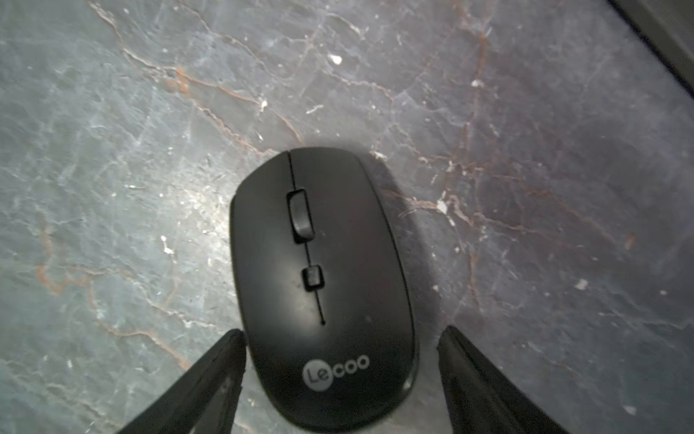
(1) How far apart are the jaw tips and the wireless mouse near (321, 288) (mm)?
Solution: Close to 35 mm.
